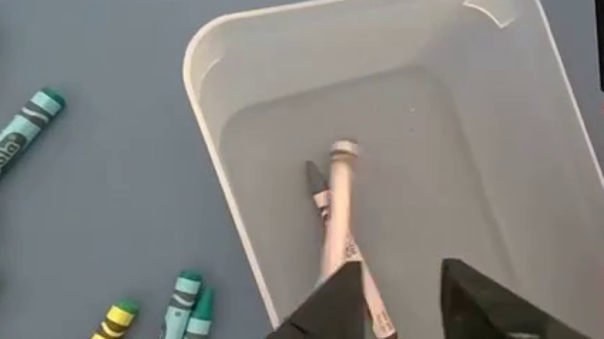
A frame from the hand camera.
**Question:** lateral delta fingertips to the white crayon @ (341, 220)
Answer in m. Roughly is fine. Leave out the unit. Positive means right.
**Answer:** -0.02

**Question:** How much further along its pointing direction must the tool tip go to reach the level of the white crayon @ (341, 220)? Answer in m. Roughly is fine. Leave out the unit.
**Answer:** 0.09

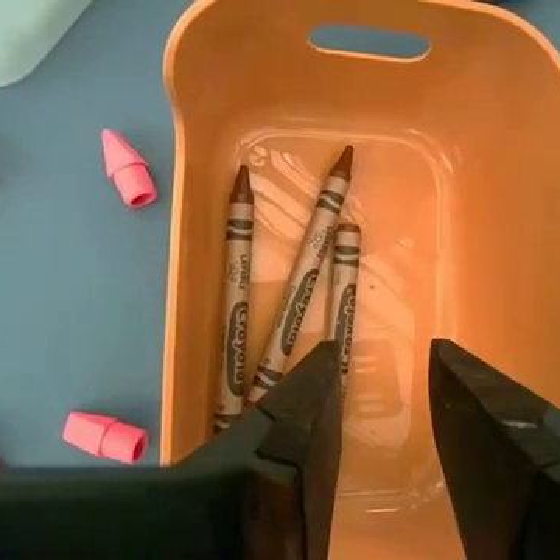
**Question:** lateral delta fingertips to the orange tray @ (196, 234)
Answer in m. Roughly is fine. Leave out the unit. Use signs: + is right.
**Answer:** -0.05

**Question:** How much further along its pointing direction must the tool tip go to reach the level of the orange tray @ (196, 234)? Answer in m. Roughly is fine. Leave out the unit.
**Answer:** 0.04

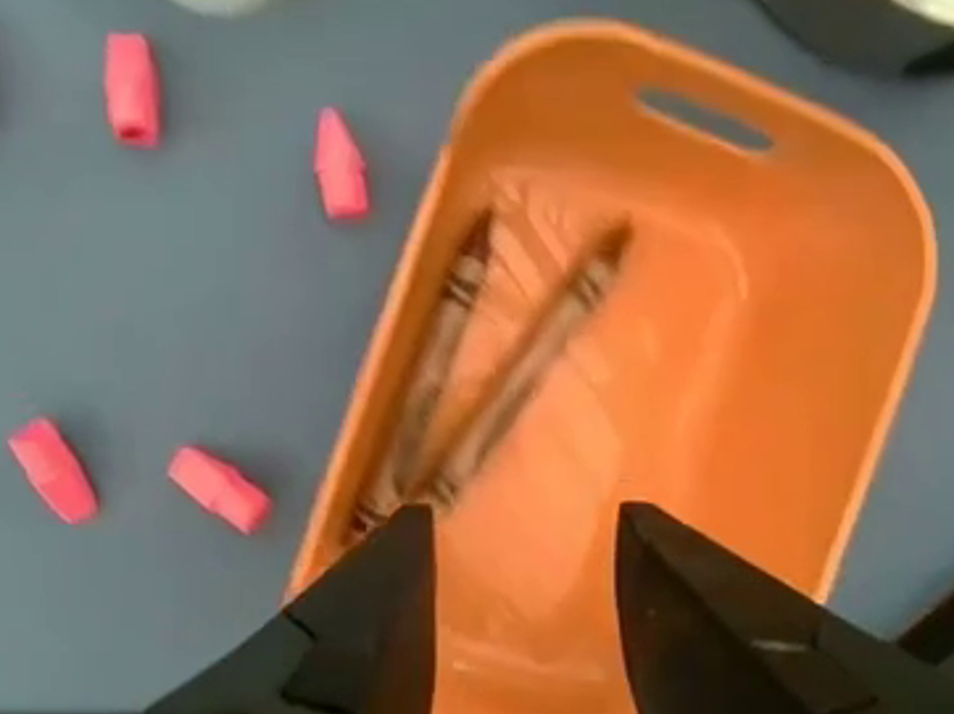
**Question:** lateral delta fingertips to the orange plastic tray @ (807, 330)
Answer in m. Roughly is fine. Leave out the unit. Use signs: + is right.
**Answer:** 0.07

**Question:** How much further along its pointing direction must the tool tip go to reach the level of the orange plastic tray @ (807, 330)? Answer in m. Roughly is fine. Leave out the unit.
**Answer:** 0.10

